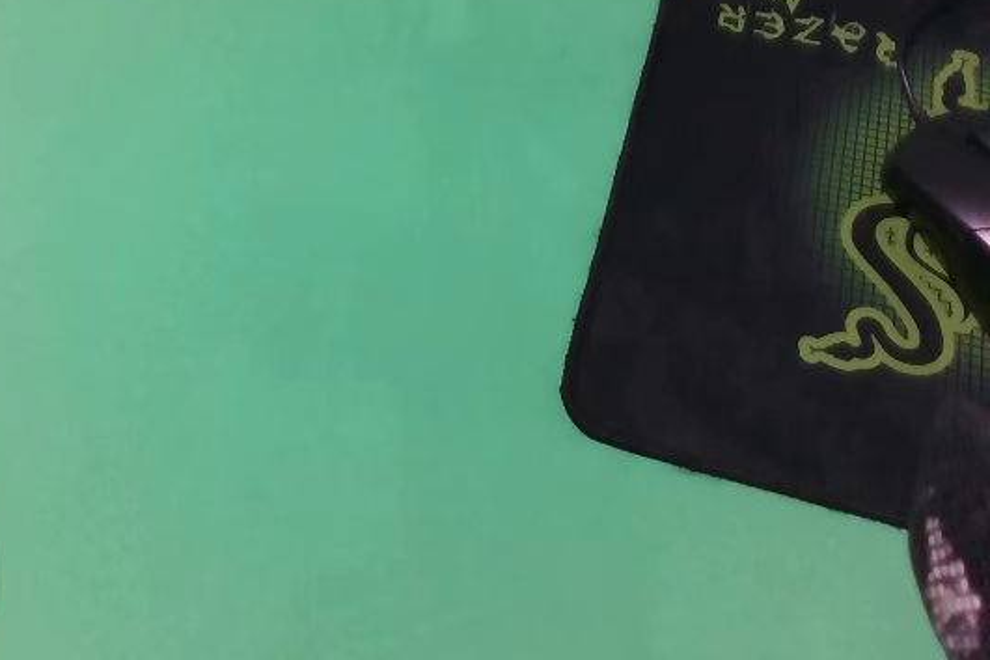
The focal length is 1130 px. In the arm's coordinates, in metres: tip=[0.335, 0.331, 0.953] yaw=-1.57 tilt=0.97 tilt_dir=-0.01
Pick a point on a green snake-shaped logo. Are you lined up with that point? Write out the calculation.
Green snake-shaped logo: at (912, 342)
Where the gripper would land if lowered vertically: below the picture
Error right in the picture ≈ 0.170 m
Error up in the picture ≈ 0.127 m
Picture right, in the arm's axes = (cos(yaw), sin(yaw)) = (cos(-1.57), sin(-1.57)) = (0.001, -1.000)
Picture up, in the arm's axes = (-sin(yaw), cos(yaw)) = (1.000, 0.001)
Move = error right × picture right + error up × picture up = 0.170 × (0.001, -1.000) + 0.127 × (1.000, 0.001) = (0.127, -0.170) m
Goal = tip + move = (0.335, 0.331) + (0.127, -0.170) = (0.462, 0.161) m
Length of the move = √(0.127² + (-0.170)²) = 0.212 m
Lined up (within 0.02 m)? 0.212 ≥ 0.02, so no
